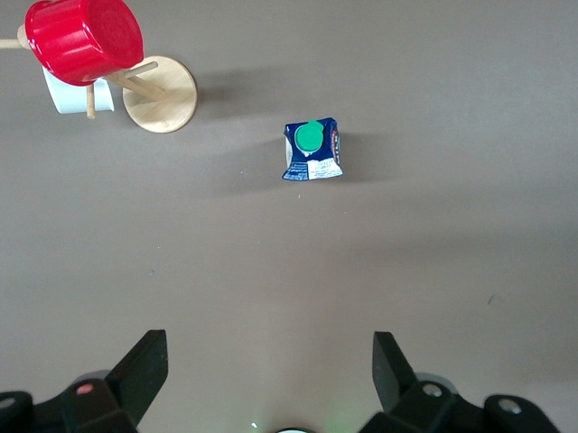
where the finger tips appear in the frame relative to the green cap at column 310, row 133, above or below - Below.
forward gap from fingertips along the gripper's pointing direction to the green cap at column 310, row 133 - 25.0 cm.
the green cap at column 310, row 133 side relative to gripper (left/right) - Right.
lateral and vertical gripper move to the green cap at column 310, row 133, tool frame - 3.1 cm to the right and 14.1 cm up.
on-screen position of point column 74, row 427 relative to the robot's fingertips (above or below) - Below.
